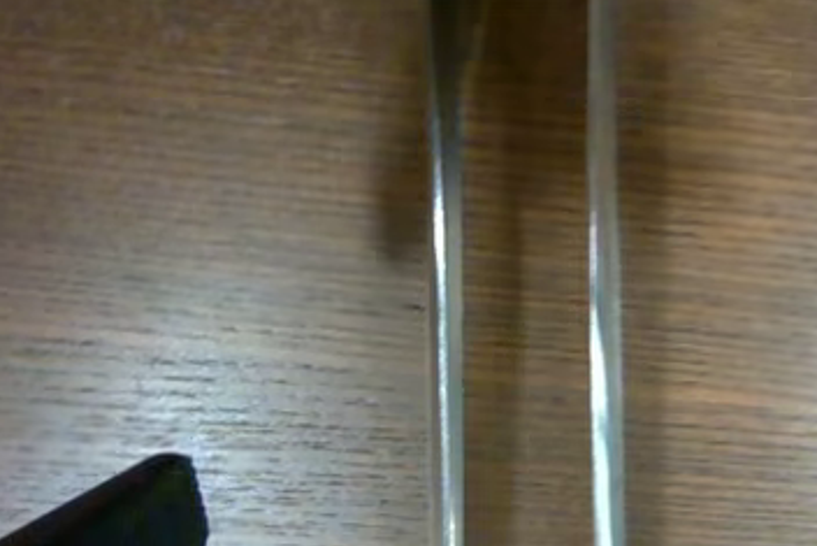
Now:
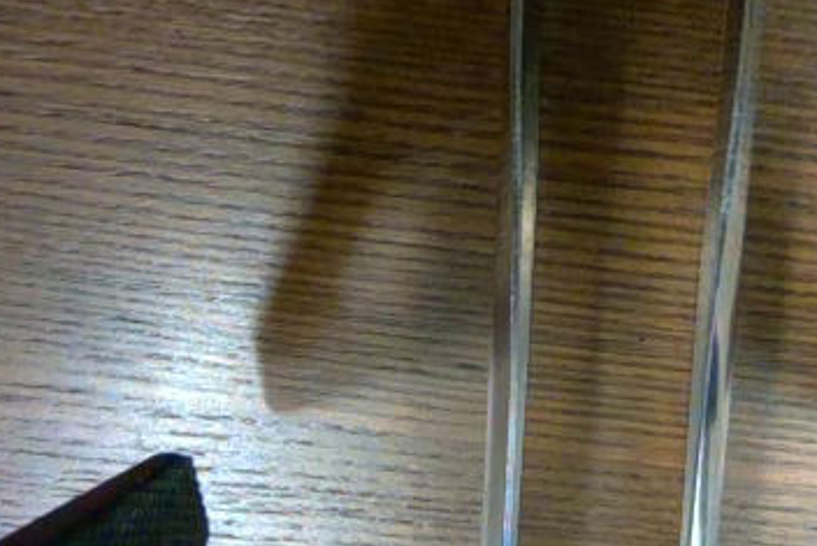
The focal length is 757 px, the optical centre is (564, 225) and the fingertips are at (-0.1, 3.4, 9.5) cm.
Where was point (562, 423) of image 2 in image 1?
[494, 354]
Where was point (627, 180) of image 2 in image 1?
[535, 145]
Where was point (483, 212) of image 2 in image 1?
[418, 176]
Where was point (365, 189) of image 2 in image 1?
[324, 159]
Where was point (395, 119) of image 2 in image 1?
[345, 101]
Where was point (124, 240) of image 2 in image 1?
[129, 209]
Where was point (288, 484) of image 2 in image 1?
[267, 421]
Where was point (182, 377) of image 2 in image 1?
[176, 327]
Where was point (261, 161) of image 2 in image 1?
[240, 139]
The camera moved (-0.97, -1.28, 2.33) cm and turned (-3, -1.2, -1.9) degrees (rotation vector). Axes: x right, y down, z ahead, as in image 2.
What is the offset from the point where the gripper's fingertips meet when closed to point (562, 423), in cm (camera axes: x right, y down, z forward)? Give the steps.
Same point in image 1: (494, 354)
Lens distortion: small
Without the rotation = (494, 354) rotated by (3, 1.2, 1.9) degrees = (507, 311)
Shift in y = 311 − 423 = -112 px
Pixels from centre = 311 − 225 = 86 px
Depth = (focal length × move down − pixels from centre × move ahead) / shift = (757 × (-1.28) − 86 × 2.33) / (-112) = (-968.96 − 200.38) / (-112) = -1169.34 / (-112) = 10.4 cm
Right of the camera = (x − centre x) × depth / focal length = (562 − 564) × 10.4 / 757 = 0.0 cm
Down from the camera = (y − centre y) × depth / focal length = (423 − 225) × 10.4 / 757 = 2.7 cm
Offset = (right, down, depth) − fingertips = (0.0, 2.7, 10.4) − (-0.1, 3.4, 9.5) = (0.1, -0.7, 0.9) cm
If I closed now, would that point be between the fingertips? maybe
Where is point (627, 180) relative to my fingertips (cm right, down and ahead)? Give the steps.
Same point in image 1: (535, 145)
Lens distortion: small
Without the rotation = (535, 145) rotated by (3, 1.2, 1.9) degrees = (554, 104)
Shift in y = 104 − 180 = -76 px
Pixels from centre = 104 − 225 = -121 px
Depth = (focal length × move down − pixels from centre × move ahead) / shift = (757 × (-1.28) − (-121) × 2.33) / (-76) = (-968.96 − (-281.93)) / (-76) = -687.03 / (-76) = 9.0 cm
Right of the camera = (x − centre x) × depth / focal length = (627 − 564) × 9.0 / 757 = 0.7 cm
Down from the camera = (y − centre y) × depth / focal length = (180 − 225) × 9.0 / 757 = -0.5 cm
Offset = (right, down, depth) − fingertips = (0.7, -0.5, 9.0) − (-0.1, 3.4, 9.5) = (0.8, -3.9, -0.5) cm
If I closed now, would that point be between the fingertips? no
